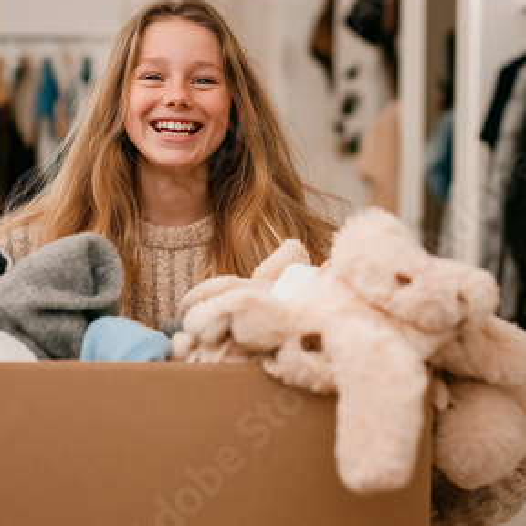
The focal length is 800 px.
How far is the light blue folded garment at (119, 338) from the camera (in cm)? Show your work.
Edges: (83, 338), (170, 341)
Physical span ~ 8.0 cm
Span in the image = sqrt((170 - 83)**2 + (341 - 338)**2) = 87 px
Depth = focal length * physical span / span in the image = 800 * 8.0 / 87 = 73.6 cm
